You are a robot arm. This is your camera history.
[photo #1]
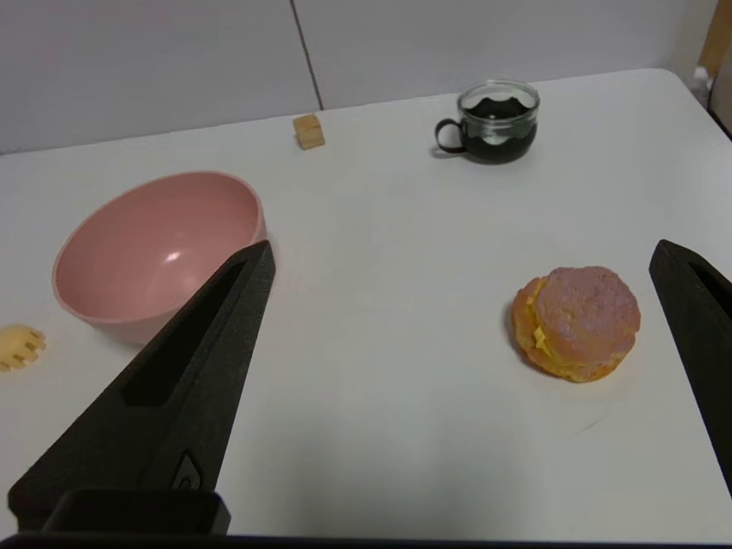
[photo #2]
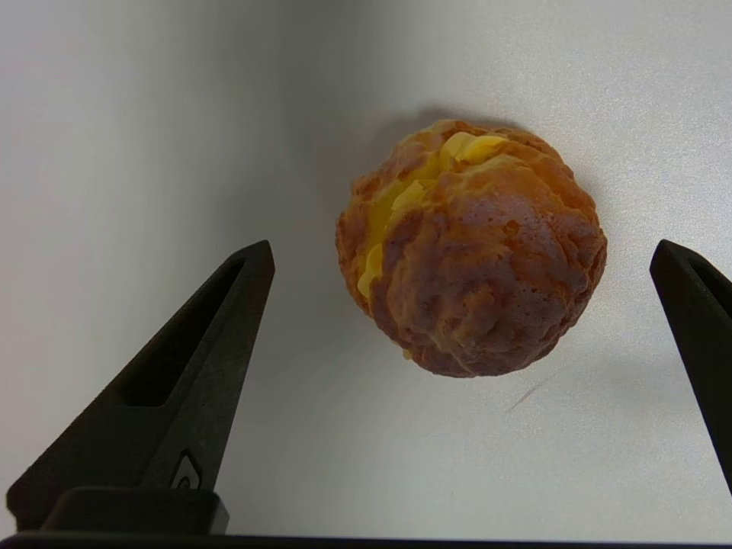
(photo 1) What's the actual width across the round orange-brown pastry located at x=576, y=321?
7.8 cm
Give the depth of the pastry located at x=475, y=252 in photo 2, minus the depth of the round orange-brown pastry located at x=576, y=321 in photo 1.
-17.3 cm
